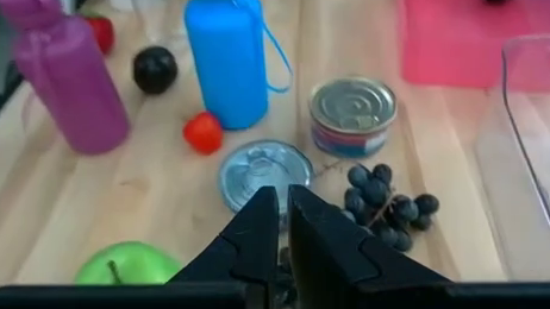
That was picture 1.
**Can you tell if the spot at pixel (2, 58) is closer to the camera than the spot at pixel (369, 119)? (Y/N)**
N

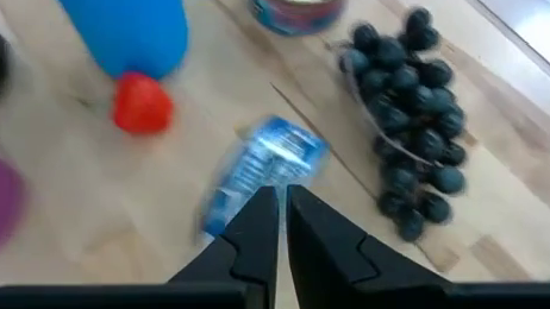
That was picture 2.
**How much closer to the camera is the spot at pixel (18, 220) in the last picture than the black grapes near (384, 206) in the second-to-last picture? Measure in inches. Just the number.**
3.5

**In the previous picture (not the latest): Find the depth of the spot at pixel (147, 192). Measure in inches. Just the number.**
14.8

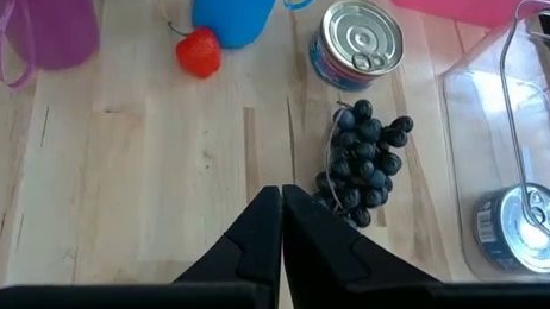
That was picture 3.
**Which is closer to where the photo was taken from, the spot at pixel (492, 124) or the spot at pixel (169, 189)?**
spot at pixel (169, 189)

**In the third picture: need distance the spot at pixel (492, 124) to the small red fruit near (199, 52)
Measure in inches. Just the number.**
13.0

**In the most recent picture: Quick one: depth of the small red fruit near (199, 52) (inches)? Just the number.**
13.0

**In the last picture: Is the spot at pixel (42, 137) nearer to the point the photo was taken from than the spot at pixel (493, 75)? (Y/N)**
Y

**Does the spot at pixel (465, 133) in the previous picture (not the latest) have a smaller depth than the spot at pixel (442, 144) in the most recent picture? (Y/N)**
Y

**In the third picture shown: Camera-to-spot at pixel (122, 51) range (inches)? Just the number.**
13.4

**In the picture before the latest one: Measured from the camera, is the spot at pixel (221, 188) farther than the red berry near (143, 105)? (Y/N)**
N

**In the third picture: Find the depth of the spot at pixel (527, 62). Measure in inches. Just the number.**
19.3

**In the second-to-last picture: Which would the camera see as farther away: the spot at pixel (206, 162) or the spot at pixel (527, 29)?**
spot at pixel (527, 29)

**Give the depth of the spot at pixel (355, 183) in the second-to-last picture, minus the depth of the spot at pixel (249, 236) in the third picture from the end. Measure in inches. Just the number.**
7.3

